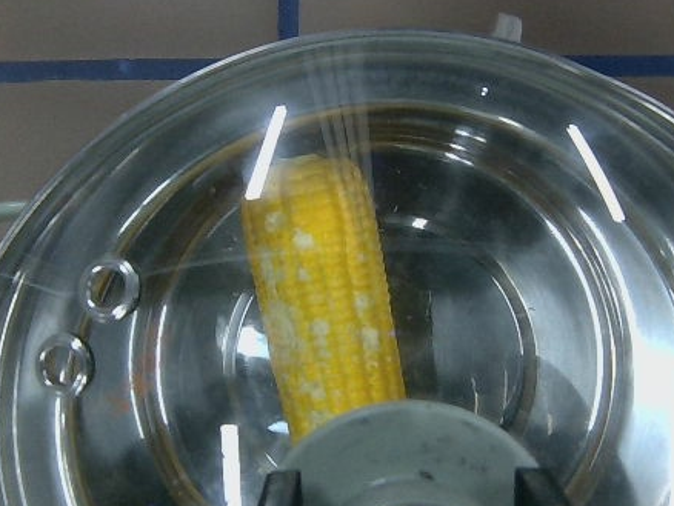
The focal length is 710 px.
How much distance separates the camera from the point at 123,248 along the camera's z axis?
234 millimetres

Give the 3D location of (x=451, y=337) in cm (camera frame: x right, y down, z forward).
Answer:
(4.7, 3.5, 29.2)

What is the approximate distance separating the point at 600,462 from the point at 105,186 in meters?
0.203

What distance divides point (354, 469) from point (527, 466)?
1.56 inches

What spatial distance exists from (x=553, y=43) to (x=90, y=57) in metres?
0.219

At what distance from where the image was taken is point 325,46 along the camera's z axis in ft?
0.691

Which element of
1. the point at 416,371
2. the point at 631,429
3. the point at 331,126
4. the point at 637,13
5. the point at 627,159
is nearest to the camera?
the point at 627,159

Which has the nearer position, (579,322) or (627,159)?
(627,159)

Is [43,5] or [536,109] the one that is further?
[43,5]

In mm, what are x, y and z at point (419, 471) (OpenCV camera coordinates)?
(18, 48, 155)

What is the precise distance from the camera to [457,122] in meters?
0.234

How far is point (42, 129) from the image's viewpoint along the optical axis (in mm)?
345

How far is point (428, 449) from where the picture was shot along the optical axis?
0.525ft

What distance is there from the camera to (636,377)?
10.08 inches

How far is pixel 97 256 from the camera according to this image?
228 millimetres

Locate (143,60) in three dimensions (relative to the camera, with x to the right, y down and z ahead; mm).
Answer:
(-92, -92, 340)

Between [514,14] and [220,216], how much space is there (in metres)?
0.177

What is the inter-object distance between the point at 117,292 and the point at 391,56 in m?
0.118

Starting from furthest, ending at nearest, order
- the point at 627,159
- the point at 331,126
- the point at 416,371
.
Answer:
1. the point at 416,371
2. the point at 331,126
3. the point at 627,159

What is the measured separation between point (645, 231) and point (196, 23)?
0.734 ft

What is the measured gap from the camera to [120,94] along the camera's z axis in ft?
1.122

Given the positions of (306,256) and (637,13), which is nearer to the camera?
(306,256)

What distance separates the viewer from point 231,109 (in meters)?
0.219
